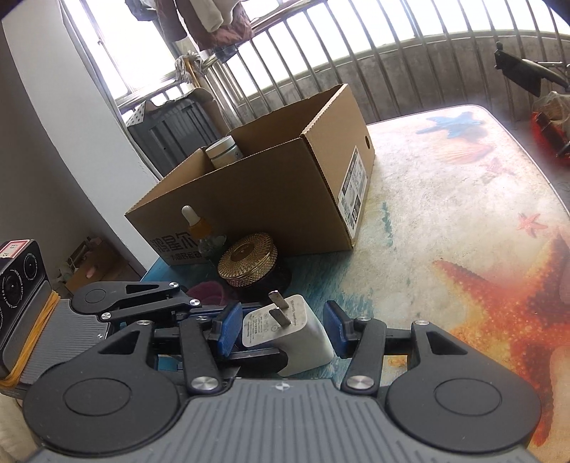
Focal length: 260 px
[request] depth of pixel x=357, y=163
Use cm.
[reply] 26.4 centimeters
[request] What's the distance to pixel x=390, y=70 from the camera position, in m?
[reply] 1.297 meters
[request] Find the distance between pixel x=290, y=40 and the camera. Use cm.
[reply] 139.2 centimeters
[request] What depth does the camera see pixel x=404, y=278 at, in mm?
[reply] 180 millimeters
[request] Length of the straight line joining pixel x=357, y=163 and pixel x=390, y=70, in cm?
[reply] 153.6 centimeters
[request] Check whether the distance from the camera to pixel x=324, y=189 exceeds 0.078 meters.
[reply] Yes
